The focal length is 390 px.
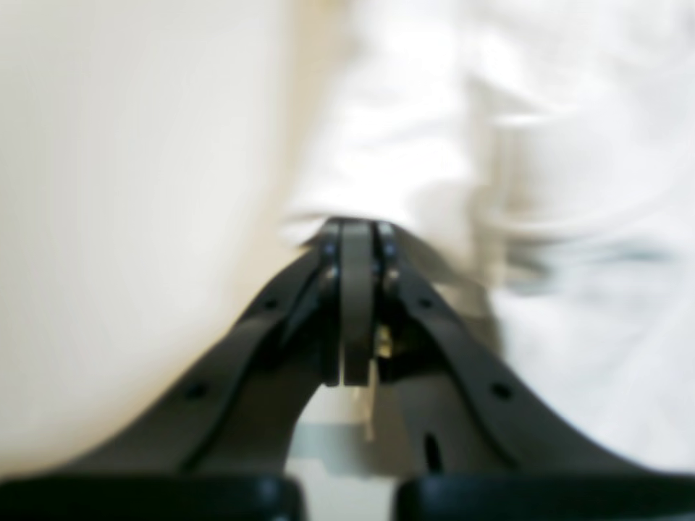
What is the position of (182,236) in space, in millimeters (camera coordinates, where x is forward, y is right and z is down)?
(162, -67, -10)

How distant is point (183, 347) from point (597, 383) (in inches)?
6.05

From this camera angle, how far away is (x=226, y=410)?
62 millimetres

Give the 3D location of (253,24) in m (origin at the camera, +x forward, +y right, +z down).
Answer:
(0.154, -0.037, -0.092)

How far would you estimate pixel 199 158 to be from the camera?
0.160 m

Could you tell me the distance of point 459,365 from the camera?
0.069 meters

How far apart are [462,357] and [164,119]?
5.99 inches

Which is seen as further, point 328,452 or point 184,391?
point 328,452

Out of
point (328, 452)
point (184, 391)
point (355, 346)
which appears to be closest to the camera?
point (184, 391)

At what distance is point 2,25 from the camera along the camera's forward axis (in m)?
0.175

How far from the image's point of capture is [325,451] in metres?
0.154

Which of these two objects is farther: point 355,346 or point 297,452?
point 297,452

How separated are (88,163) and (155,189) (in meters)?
0.034

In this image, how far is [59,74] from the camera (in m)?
0.171

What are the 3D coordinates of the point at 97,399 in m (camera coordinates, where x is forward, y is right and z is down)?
(0.172, -0.109, 0.061)

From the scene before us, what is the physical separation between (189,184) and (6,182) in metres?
0.092

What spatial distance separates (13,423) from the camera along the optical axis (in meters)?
0.181

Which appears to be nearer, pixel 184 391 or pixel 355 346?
pixel 184 391

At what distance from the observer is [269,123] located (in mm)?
153

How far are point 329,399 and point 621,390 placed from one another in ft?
0.330

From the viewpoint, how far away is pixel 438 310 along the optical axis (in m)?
0.084

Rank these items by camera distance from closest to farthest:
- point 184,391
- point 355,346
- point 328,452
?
point 184,391, point 355,346, point 328,452

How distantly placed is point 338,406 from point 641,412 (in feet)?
0.339
